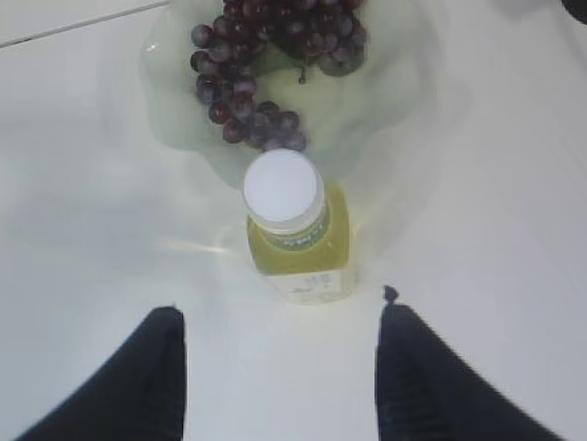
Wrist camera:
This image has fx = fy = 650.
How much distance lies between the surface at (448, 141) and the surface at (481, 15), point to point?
11.9 cm
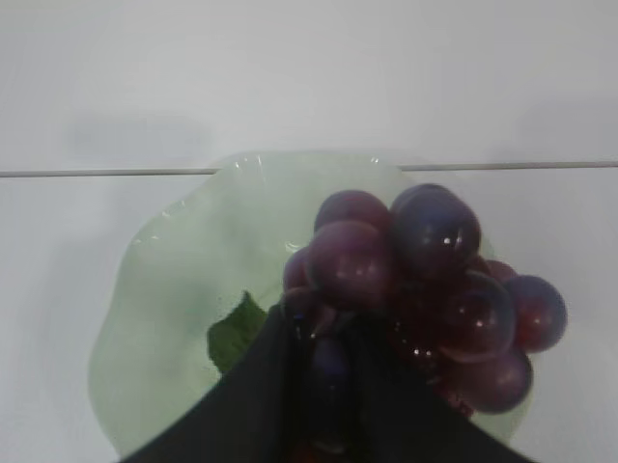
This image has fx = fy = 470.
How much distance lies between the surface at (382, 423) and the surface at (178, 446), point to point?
2.9 cm
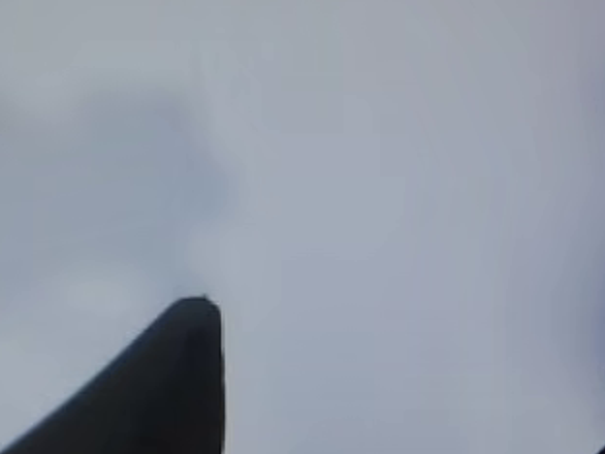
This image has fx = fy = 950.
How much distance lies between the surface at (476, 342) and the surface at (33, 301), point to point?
16.2 cm
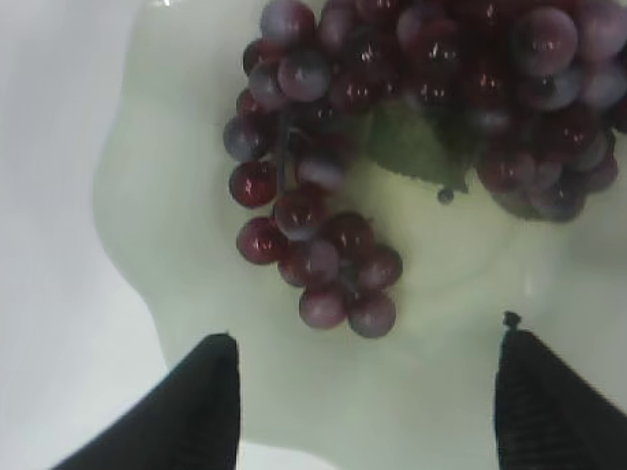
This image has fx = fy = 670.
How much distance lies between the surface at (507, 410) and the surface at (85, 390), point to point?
20.8 cm
